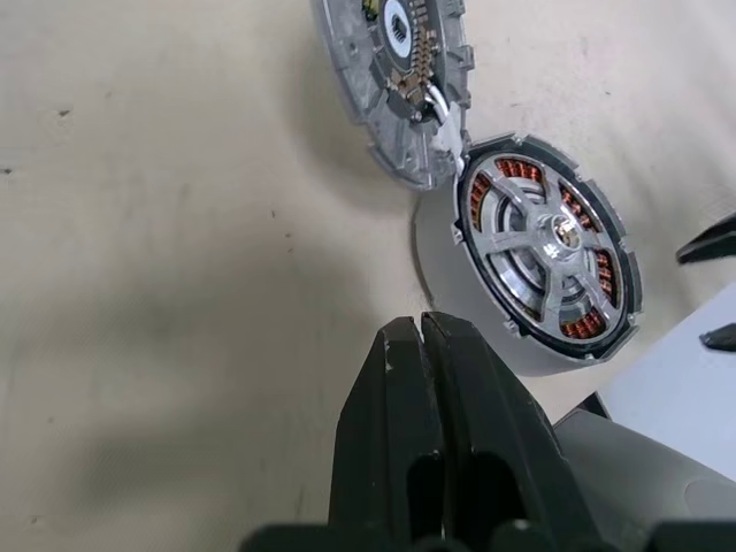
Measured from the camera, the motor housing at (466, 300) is 5.9 inches away.
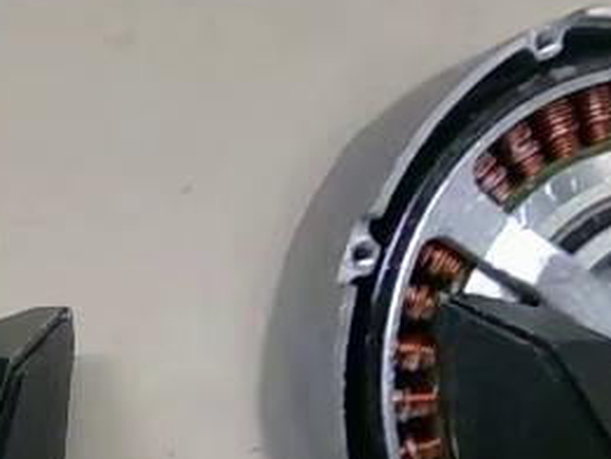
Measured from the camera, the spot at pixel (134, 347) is 4.7 inches away.
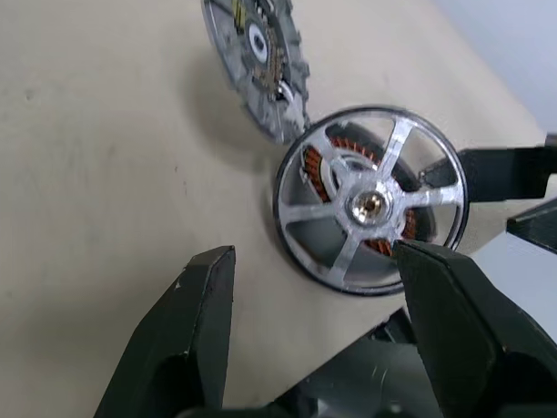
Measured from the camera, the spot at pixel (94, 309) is 4.5 inches away.
